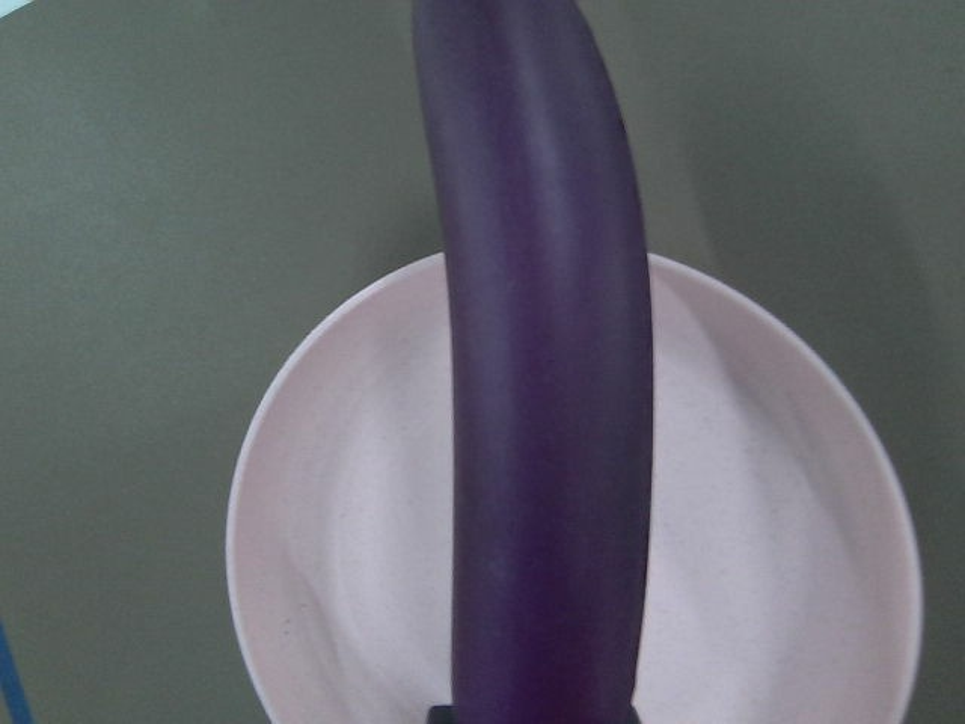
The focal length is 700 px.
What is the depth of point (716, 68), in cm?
21.7
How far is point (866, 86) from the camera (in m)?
0.21
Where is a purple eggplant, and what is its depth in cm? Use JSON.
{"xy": [548, 278], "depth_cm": 9.5}
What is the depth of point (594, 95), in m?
0.10
